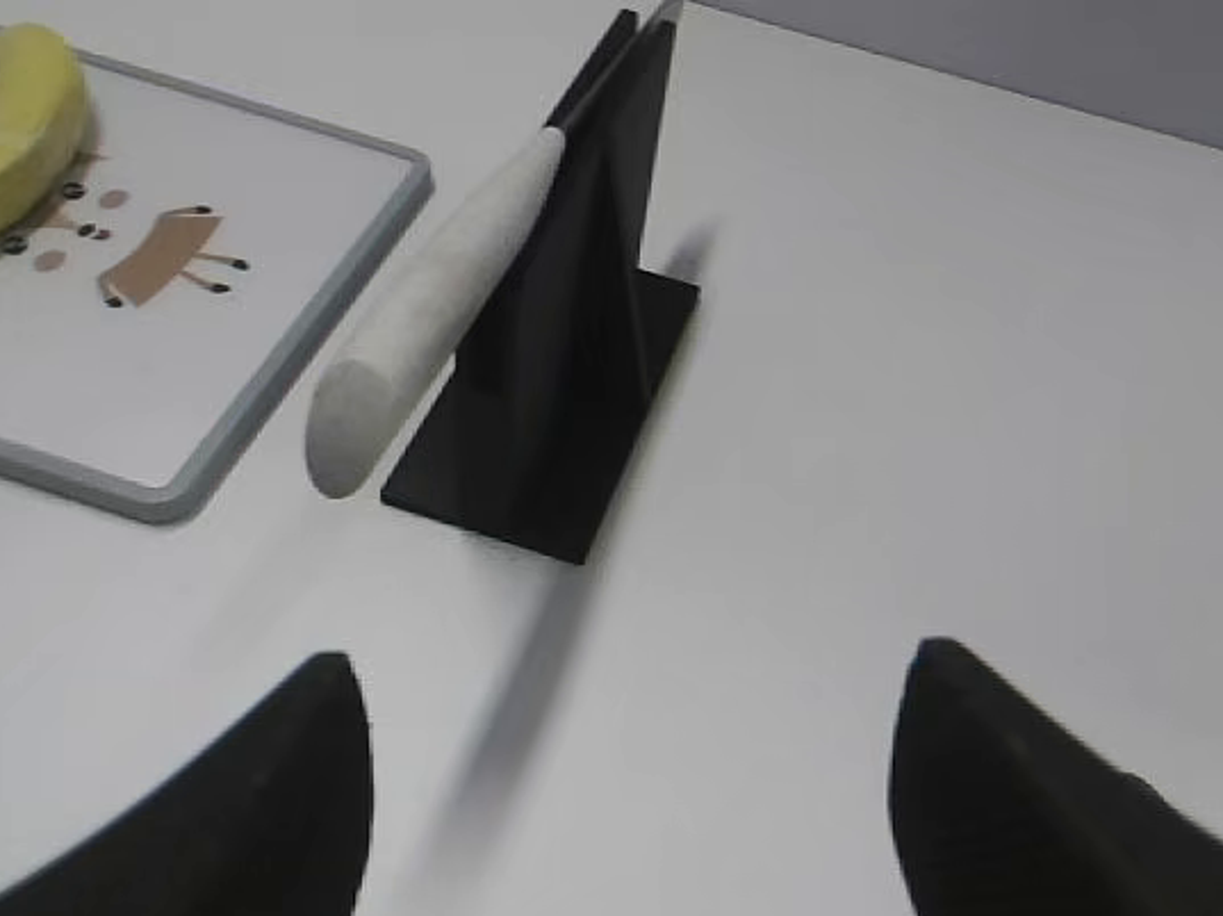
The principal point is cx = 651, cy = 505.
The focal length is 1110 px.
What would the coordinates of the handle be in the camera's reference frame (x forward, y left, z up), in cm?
(23.8, 6.0, 2.5)
